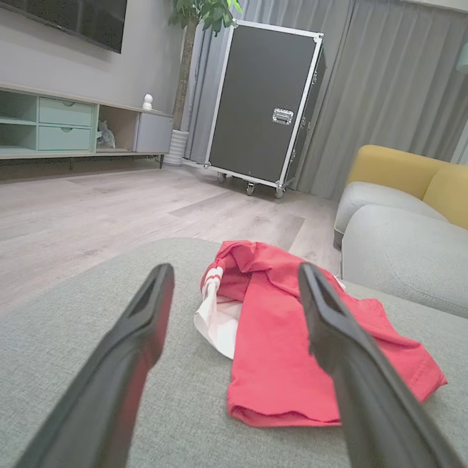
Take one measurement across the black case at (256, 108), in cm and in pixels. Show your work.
Real size ≈ 74.0 cm
Edge pixels: (216, 101), (305, 117)
Apparent size = √((305 - 216)² + (117 - 101)²) = 90 px
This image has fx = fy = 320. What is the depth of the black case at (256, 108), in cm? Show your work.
Depth = focal length · real size / apparent size = 320 · 74.0 / 90 = 263.1 cm
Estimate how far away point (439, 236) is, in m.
1.05
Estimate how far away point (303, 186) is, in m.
3.65
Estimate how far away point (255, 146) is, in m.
2.63
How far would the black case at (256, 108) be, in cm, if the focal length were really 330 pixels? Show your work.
Depth = focal length · real size / apparent size = 330 · 74.0 / 90 = 271.3 cm
